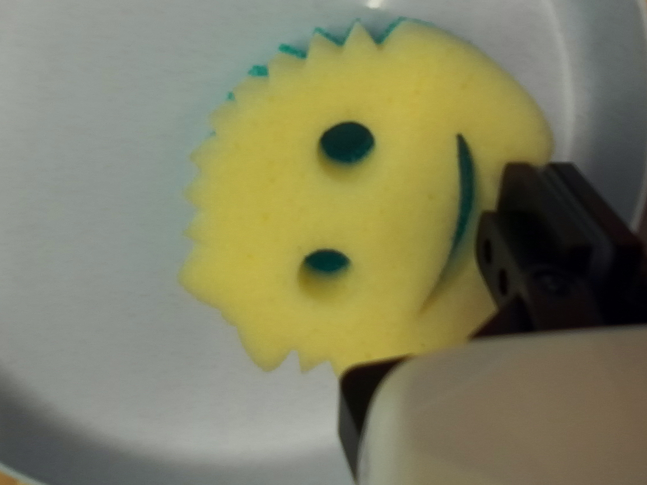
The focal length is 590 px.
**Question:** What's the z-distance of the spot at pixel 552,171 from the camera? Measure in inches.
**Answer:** I'd say 5.7 in.

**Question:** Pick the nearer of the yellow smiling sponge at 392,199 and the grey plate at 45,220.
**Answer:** The yellow smiling sponge is nearer the lens.

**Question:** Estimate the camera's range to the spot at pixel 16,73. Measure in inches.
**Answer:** It's 6.6 in away.

